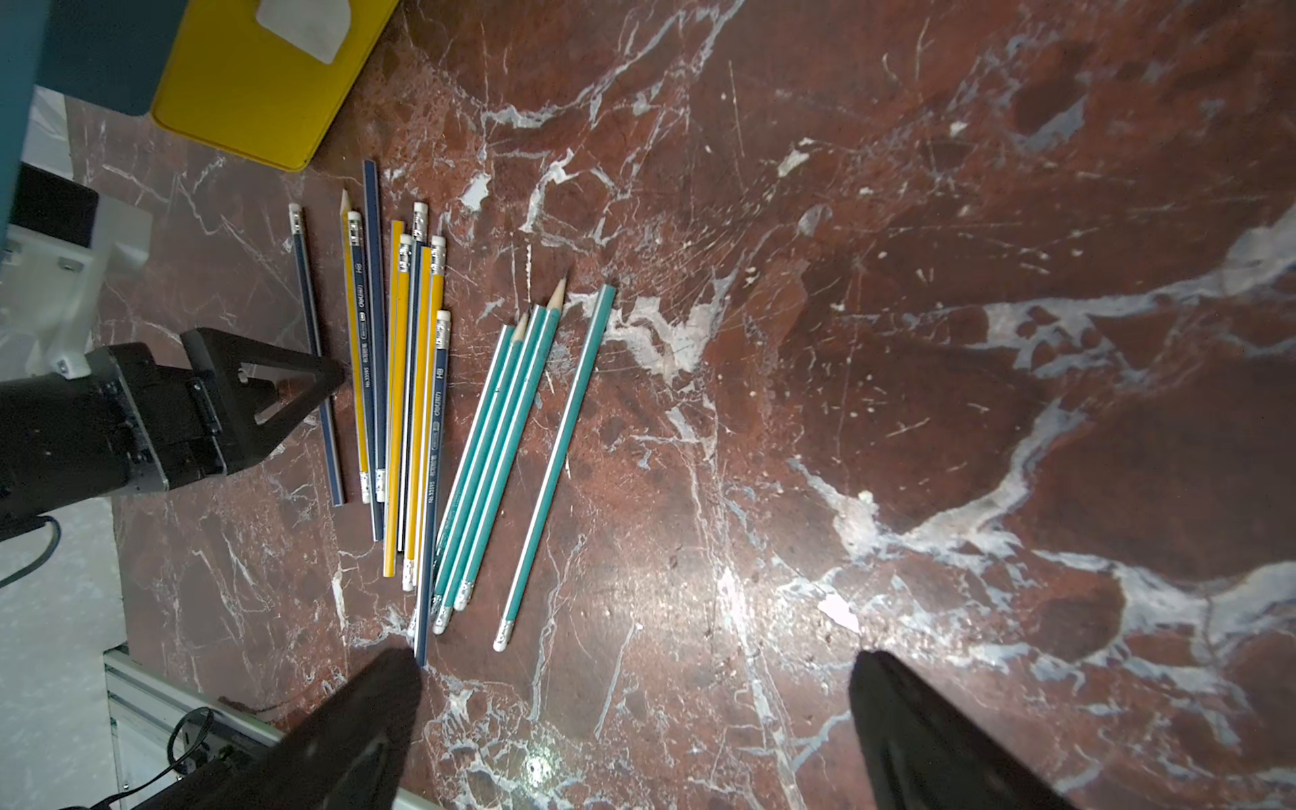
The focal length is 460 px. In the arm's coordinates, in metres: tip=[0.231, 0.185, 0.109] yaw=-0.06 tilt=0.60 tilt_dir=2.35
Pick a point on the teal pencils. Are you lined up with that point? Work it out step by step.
Teal pencils: at (505, 450)
Going straight down, the gripper lands at: (750, 521)
Offset right in the picture ≈ -0.123 m
Offset up in the picture ≈ 0.018 m
Picture right, in the arm's axes = (cos(yaw), sin(yaw)) = (cos(-0.06), sin(-0.06)) = (0.998, -0.060)
Picture up, in the arm's axes = (-sin(yaw), cos(yaw)) = (0.060, 0.998)
Move = offset right · picture right + offset up · picture up = -0.123 · (0.998, -0.060) + 0.018 · (0.060, 0.998) = (-0.122, 0.025) m
Target = tip + move = (0.231, 0.185) + (-0.122, 0.025) = (0.109, 0.210) m
Distance to move = √((-0.122)² + 0.025²) = 0.125 m
Lined up (within 0.02 m)? 0.125 ≥ 0.02, so no
